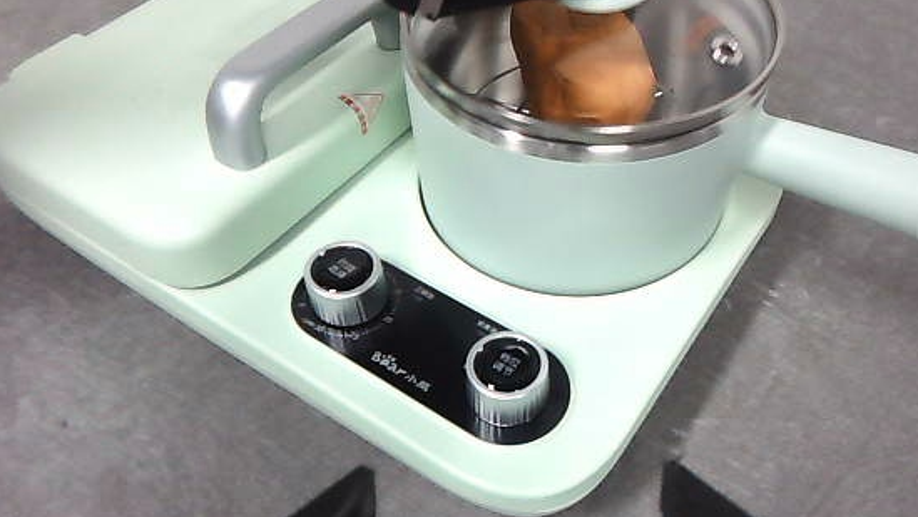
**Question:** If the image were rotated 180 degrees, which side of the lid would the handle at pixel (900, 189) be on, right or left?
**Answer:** left

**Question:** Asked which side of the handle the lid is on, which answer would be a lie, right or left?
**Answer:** right

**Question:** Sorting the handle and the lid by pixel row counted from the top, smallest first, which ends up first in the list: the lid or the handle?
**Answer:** the lid

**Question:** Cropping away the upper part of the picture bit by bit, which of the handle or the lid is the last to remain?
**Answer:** the handle

